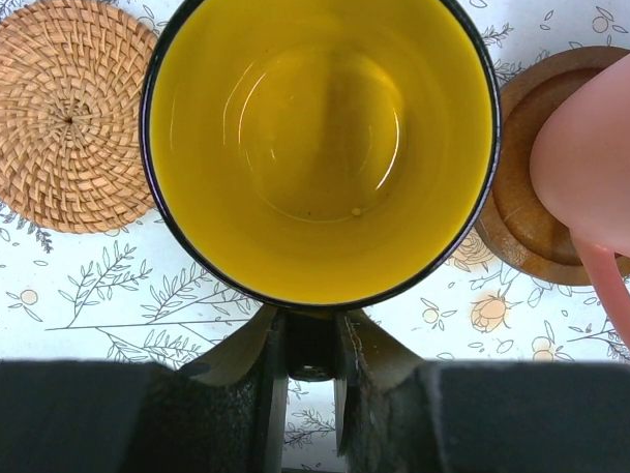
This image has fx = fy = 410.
point (601, 240) depth (centimeters) = 15.5
depth at point (276, 266) (centimeters) = 11.8
lens-to-point (604, 256) distance (centimeters) = 16.6
viewer distance to point (213, 358) (centimeters) = 8.0
foreground pick, point (170, 41) vs point (213, 175) = point (170, 41)
point (285, 101) observed depth (centimeters) = 14.2
